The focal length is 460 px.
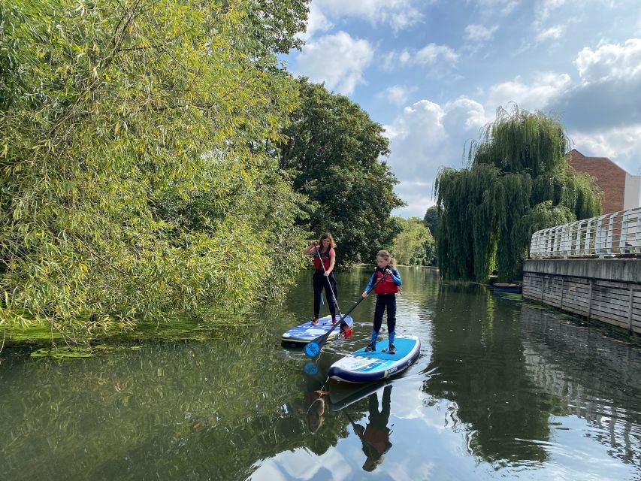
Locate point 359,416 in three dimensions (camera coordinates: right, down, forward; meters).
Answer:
(0.43, 1.92, 5.05)

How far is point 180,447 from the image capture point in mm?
4102

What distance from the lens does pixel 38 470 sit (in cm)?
362

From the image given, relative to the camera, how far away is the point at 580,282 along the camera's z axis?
46.1 ft

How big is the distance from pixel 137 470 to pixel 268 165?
12.5m

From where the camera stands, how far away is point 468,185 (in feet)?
77.0

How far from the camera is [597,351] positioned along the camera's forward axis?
29.3 feet

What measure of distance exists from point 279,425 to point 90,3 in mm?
4935

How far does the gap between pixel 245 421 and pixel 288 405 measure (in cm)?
65

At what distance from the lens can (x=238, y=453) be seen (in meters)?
4.06

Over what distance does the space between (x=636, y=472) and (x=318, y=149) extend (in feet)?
86.1

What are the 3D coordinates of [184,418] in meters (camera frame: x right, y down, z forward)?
(-1.40, 1.82, 4.76)

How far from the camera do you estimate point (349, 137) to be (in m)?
28.9

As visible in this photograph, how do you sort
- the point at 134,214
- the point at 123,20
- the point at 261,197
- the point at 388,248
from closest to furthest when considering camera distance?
the point at 123,20 → the point at 134,214 → the point at 261,197 → the point at 388,248

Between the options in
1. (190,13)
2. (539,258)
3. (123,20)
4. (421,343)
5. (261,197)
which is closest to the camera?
(123,20)

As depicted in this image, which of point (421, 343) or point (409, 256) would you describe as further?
point (409, 256)

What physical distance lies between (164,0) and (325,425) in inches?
206

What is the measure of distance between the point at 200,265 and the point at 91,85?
3.23 m

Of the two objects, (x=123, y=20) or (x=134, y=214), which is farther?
(x=134, y=214)

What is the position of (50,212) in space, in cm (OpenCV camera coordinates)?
(-295, -31, 508)

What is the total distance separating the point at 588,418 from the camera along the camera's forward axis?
5.20m

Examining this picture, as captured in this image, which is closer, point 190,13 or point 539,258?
point 190,13

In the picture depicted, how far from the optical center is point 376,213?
30.4 meters
